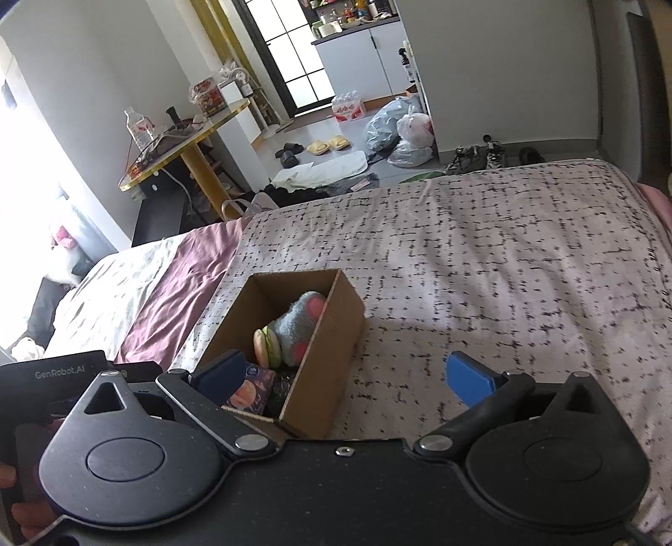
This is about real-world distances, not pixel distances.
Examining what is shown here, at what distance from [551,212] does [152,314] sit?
867 millimetres

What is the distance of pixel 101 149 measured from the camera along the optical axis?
122.0 cm

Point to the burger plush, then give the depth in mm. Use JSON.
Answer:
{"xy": [267, 347], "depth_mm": 353}

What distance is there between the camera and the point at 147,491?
0.04 metres

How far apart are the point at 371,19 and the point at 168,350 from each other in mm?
2795

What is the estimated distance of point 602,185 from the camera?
0.41m

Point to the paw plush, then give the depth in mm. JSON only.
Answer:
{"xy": [300, 326], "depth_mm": 346}

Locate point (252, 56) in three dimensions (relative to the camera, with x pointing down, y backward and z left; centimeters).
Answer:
(-228.7, -255.9, 96.3)

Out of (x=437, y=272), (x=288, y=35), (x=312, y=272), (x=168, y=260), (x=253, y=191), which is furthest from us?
(x=288, y=35)

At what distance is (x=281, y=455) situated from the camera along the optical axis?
5.4 cm

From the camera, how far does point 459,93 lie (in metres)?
1.20

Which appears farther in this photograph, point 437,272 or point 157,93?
point 157,93

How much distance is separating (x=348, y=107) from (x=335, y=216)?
2.08 m

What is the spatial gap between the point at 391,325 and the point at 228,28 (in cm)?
344.0

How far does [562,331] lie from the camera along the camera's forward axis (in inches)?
11.92

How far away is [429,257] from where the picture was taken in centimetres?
46.4

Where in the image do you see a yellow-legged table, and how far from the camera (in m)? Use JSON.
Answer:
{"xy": [191, 142], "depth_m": 0.743}

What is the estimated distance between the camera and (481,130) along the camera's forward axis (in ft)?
4.28

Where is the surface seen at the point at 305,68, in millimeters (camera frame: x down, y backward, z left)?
(-2113, -2658, 396)

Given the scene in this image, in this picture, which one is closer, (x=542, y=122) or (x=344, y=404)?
(x=344, y=404)

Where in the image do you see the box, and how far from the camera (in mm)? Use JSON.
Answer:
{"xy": [332, 336], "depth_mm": 335}
